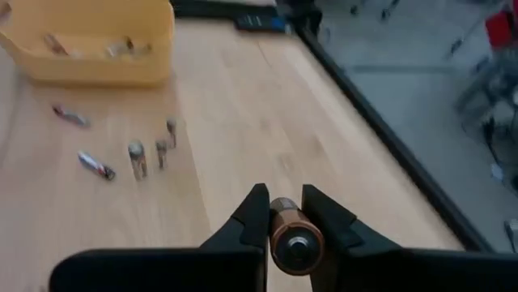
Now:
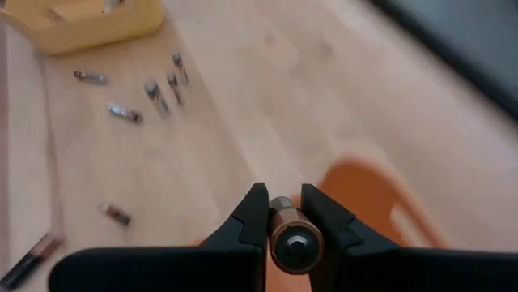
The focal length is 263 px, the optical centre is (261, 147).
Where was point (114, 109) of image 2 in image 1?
[86, 159]
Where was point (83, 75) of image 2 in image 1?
[64, 112]
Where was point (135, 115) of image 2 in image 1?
[108, 171]
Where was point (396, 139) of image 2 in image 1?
hidden
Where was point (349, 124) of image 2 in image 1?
hidden
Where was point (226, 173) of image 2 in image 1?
hidden
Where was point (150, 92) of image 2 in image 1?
[133, 154]
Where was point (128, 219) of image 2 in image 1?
out of view
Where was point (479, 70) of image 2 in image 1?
[446, 200]
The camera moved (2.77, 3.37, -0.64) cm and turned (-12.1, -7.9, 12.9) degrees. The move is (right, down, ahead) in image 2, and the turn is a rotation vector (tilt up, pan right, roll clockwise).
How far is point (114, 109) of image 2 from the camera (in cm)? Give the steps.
Match in image 1: (86, 159)
Lens distortion: small
With the camera's turn undone = (86, 159) rotated by (12.1, 7.9, -12.9) degrees = (135, 137)
Shift in y = 137 - 109 = 28 px
Pixels from centre = 137 - 147 = -10 px
Depth = (focal length × move down - pixels from centre × move ahead) / shift = (263 × 3.37 - (-10) × (-0.64)) / 28 = (886.31 - 6.4) / 28 = 879.91 / 28 = 31.4 cm
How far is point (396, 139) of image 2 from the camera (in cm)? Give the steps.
Match in image 1: hidden, so can't triangulate
Depth ≈ 29.3 cm
